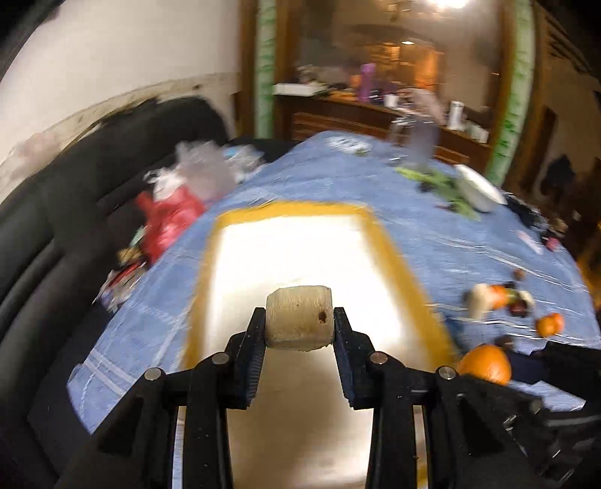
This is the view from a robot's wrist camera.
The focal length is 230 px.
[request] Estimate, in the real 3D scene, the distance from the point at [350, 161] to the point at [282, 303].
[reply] They're about 0.469m apart.
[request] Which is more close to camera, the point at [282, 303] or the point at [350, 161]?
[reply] That would be the point at [282, 303].
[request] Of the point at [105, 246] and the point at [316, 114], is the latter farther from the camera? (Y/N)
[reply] Y
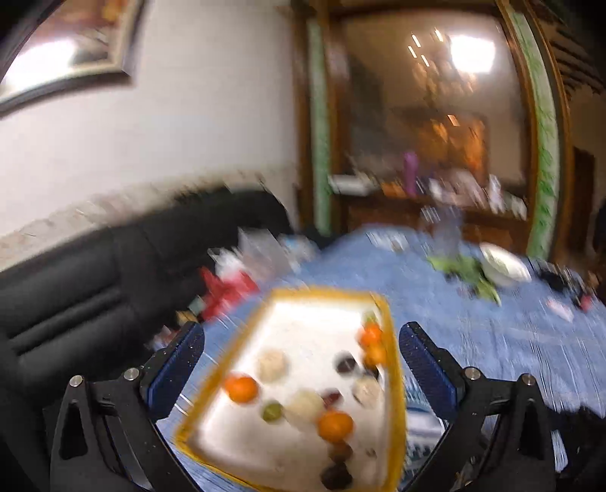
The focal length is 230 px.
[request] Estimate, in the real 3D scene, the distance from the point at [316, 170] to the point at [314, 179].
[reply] They're about 0.068m apart.
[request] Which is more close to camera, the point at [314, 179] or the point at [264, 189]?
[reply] That would be the point at [264, 189].
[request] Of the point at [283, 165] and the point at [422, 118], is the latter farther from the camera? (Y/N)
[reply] N
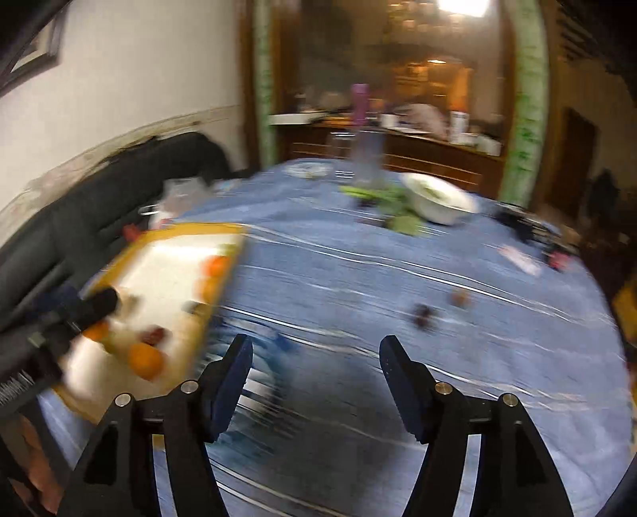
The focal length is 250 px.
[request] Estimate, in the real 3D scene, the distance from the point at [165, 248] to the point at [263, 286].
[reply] They're about 0.192m apart.
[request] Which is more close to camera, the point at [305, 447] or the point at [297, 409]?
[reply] That would be the point at [305, 447].
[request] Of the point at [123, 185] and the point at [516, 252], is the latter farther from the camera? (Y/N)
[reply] N
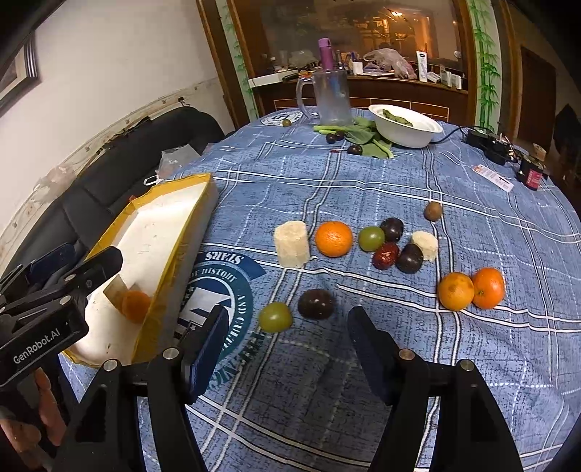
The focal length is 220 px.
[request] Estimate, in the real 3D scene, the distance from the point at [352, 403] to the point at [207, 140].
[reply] They're about 1.397m apart.
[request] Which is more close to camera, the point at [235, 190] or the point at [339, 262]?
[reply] That would be the point at [339, 262].
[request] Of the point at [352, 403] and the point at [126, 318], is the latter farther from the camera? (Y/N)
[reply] Y
